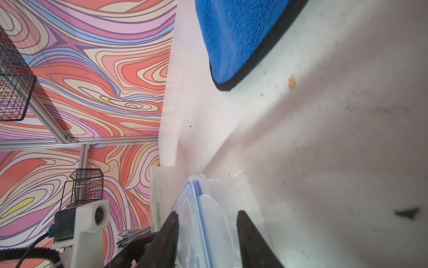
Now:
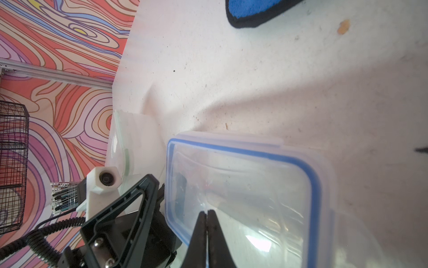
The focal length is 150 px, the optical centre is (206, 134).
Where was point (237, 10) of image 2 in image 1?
[217, 77]
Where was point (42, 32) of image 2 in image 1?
[110, 114]
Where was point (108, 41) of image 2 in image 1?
[150, 107]
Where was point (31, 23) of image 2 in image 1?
[104, 111]
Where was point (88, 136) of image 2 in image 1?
[142, 185]
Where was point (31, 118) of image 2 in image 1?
[105, 177]
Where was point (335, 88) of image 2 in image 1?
[300, 139]
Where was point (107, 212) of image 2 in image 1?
moved
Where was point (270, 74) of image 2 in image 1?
[250, 127]
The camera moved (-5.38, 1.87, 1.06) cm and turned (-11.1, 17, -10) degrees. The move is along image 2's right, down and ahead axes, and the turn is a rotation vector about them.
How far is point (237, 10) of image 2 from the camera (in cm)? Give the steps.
In image 1: (217, 77)
Lens distortion: small, but non-square pixels can throw off triangulation
Depth by eye: about 14.6 cm
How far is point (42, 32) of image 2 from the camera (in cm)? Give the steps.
In image 1: (110, 114)
Lens distortion: small, but non-square pixels can throw off triangulation
Depth by eye: about 49.8 cm
